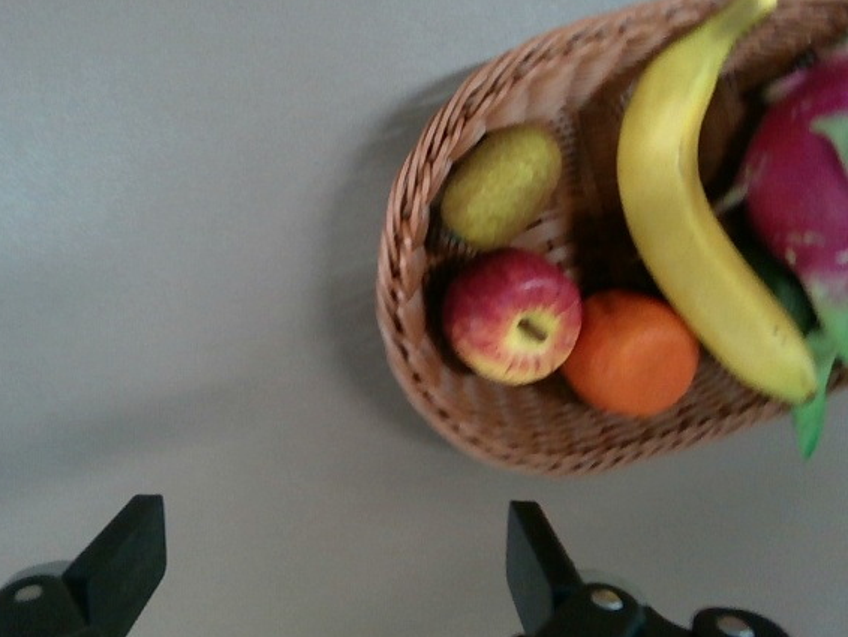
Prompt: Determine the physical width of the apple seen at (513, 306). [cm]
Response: About 7.2 cm.

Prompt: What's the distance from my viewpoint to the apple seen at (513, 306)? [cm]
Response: Around 28.8 cm.

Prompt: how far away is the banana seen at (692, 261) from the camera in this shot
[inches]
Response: Estimated at 11.5 in.

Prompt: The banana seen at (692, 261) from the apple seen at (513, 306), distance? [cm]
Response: roughly 9.5 cm

